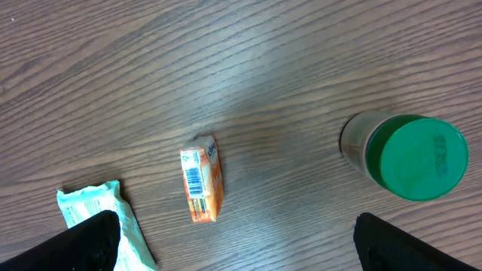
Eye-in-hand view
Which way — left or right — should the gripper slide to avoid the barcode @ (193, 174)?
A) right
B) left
A)
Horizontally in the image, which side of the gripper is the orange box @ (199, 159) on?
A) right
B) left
B)
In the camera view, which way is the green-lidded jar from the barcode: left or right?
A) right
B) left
A)
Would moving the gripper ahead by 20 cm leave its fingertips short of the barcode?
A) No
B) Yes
A)
